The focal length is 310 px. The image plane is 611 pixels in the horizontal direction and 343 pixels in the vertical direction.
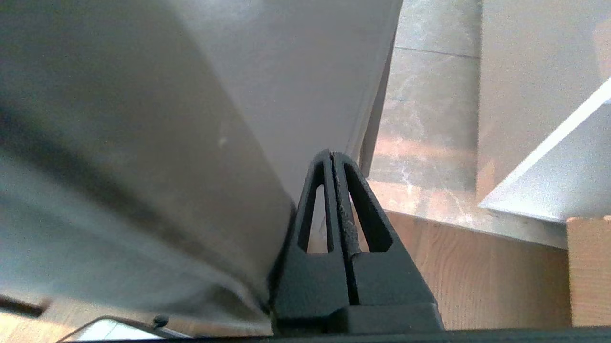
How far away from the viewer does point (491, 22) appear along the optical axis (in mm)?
865

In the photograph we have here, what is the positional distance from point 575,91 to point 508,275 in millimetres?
438

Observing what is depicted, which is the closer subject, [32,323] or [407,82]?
[32,323]

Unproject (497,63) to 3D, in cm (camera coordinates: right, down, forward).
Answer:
(46.1, -26.6, 73.4)

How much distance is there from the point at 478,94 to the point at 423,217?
1.463 ft

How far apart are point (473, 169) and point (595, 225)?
0.923ft

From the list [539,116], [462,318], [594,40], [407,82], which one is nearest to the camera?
[594,40]

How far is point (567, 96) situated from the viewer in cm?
41.1

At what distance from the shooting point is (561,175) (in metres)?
0.644

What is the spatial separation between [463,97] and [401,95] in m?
0.181

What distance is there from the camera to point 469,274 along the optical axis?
673 millimetres

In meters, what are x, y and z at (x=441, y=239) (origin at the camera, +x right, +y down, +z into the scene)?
(0.316, 0.157, 0.715)

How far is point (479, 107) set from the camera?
2.621ft

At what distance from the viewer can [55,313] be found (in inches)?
28.16

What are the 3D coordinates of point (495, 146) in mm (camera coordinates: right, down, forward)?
(393, -54, 634)

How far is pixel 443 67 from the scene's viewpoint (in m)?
0.972

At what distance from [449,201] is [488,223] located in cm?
9.9

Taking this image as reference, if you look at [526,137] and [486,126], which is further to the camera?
[486,126]

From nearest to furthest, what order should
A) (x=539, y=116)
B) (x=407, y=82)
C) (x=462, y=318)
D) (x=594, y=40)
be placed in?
(x=594, y=40) < (x=539, y=116) < (x=462, y=318) < (x=407, y=82)

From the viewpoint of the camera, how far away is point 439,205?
2.479ft

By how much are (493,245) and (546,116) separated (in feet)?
1.169

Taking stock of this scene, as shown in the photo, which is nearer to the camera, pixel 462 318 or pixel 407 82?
pixel 462 318

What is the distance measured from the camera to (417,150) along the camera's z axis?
0.836 metres
